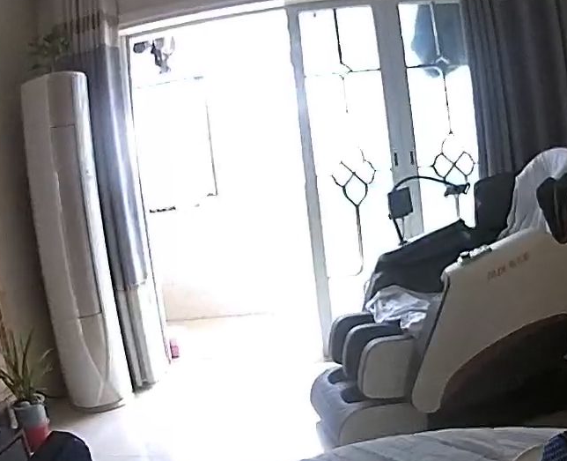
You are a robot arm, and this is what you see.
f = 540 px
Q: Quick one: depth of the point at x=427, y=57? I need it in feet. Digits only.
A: 9.4
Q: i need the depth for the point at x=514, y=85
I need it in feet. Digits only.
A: 8.3
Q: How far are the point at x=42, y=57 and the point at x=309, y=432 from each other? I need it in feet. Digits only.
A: 7.7
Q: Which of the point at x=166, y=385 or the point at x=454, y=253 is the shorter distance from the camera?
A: point at x=454, y=253
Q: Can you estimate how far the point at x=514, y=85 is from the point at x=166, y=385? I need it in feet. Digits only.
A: 7.9
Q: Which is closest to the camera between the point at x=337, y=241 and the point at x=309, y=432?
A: point at x=309, y=432
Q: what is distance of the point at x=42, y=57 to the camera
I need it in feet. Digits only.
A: 8.8
